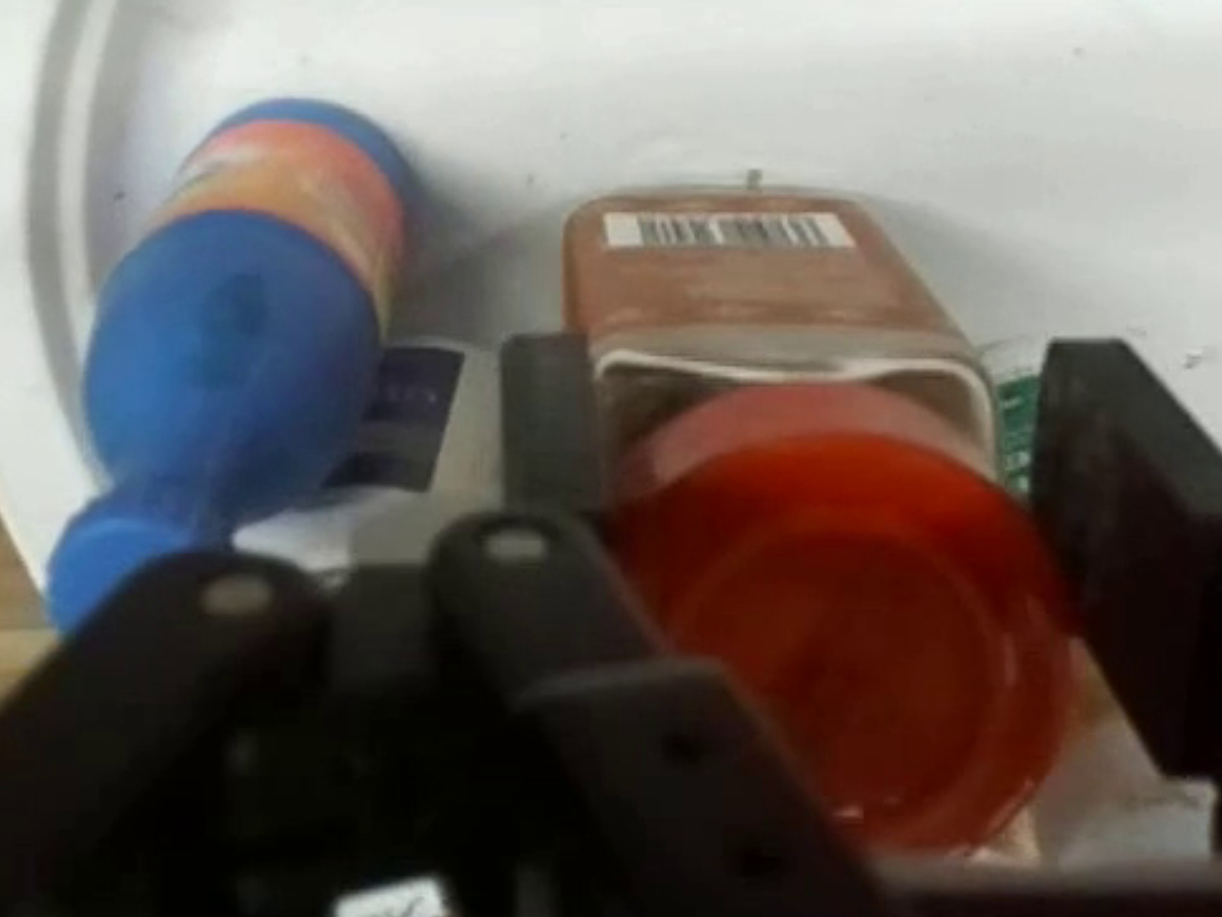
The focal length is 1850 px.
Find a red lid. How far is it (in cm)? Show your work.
Position in the image: (834, 559)
Opposite edges: (697, 408), (1042, 777)
Size in the image = √((1042 − 697)² + (777 − 408)²) = 505 px
True size ≈ 4.2 cm
Distance from the camera = focal length × true size / size in the image = 1850 × 4.2 / 505 = 15.4 cm
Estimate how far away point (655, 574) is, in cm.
15.6
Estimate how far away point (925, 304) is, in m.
0.205
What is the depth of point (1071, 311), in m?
0.261
